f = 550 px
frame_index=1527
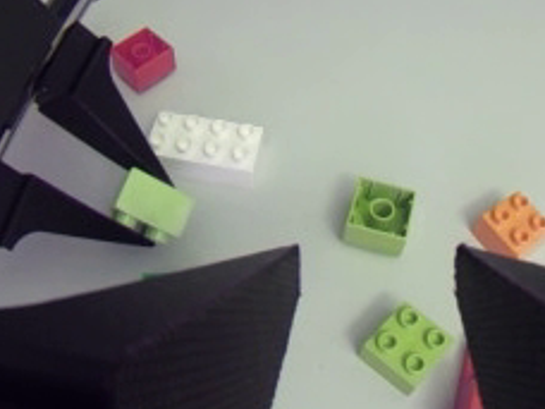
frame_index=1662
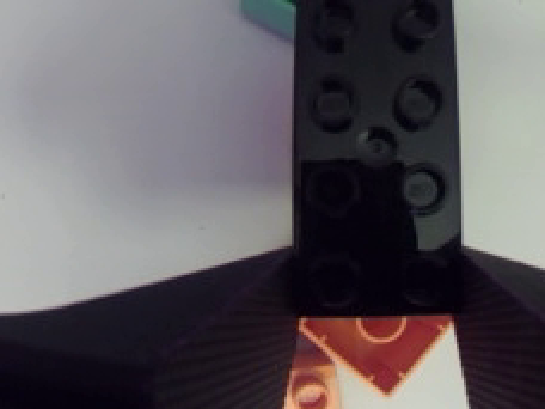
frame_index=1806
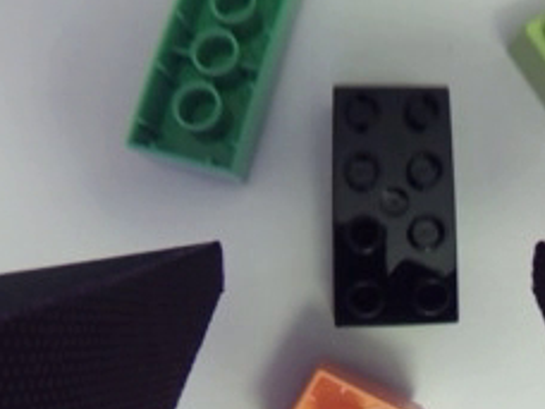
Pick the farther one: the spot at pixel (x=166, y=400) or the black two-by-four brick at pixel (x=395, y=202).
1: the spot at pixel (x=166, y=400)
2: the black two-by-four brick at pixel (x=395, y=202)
2
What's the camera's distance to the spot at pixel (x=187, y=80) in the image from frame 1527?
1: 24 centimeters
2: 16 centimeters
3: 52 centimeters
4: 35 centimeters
4
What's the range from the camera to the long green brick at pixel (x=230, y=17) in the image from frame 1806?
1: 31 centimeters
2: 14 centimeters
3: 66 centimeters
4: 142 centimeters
2
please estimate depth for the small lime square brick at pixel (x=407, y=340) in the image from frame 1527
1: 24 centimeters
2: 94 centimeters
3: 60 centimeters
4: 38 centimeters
1
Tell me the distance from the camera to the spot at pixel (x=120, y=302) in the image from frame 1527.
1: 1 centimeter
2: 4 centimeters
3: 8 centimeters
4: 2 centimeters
3
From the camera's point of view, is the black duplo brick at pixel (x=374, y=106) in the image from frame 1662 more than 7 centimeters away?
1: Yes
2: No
1
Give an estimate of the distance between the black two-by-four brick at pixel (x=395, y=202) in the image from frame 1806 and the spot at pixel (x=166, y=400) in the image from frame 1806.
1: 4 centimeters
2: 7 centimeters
2
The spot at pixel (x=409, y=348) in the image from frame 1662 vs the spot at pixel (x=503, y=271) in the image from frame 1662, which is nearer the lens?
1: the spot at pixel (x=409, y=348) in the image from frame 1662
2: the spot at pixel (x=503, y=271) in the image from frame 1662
2
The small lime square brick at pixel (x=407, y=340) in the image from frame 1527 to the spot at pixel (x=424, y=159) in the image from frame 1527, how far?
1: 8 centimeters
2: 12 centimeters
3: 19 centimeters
2
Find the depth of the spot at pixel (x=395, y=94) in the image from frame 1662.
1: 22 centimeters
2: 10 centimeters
2
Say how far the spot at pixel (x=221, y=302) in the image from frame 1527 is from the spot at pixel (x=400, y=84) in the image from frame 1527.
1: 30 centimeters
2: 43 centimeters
1
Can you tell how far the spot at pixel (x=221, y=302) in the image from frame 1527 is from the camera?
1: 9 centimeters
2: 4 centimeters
1
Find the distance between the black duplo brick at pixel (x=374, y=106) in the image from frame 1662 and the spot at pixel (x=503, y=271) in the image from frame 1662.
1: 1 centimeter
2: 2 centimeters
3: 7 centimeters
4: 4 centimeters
4
